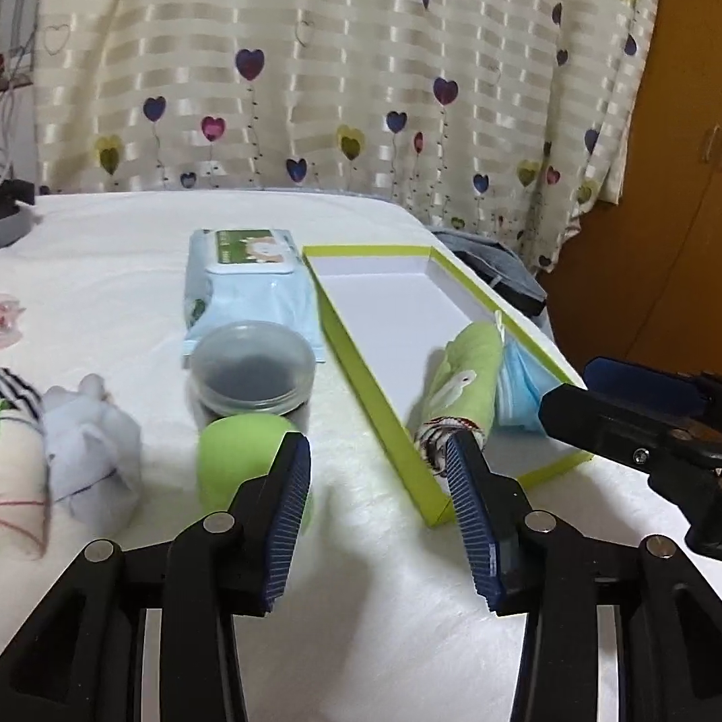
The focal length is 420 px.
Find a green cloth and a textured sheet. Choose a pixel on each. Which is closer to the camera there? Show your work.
Green cloth: pixel (461, 390), depth ≈ 23.3 cm
Textured sheet: pixel (378, 649), depth ≈ 15.5 cm
Comparison: 15.5 < 23.3
Answer: textured sheet
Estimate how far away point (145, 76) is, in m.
0.52
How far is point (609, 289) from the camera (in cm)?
97.7
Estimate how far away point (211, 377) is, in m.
0.20
